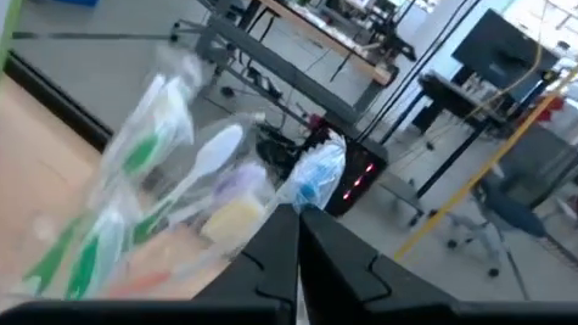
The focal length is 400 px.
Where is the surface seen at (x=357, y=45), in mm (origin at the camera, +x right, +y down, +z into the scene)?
(453, -789, 2674)

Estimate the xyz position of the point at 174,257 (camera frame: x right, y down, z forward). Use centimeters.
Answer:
(-10.3, 8.5, 34.9)

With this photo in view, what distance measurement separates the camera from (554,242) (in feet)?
15.36

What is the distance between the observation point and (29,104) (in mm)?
397

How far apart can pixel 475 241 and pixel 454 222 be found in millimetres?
221

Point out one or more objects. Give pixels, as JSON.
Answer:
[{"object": "pale toothbrush", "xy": [211, 156]}]

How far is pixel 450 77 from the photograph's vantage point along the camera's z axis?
2839 mm

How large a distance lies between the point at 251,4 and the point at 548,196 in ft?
8.88

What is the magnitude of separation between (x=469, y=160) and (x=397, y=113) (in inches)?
27.56

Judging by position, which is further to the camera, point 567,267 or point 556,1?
point 567,267

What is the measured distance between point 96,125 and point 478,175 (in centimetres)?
79.4

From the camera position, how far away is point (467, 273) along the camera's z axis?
291.2 cm

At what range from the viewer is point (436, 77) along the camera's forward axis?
109.61 inches

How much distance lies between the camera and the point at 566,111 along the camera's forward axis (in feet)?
12.79

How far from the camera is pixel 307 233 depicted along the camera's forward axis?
88 mm

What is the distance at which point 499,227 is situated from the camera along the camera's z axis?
3089mm

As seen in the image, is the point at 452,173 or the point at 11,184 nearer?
the point at 11,184

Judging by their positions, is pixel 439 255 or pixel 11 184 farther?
pixel 439 255
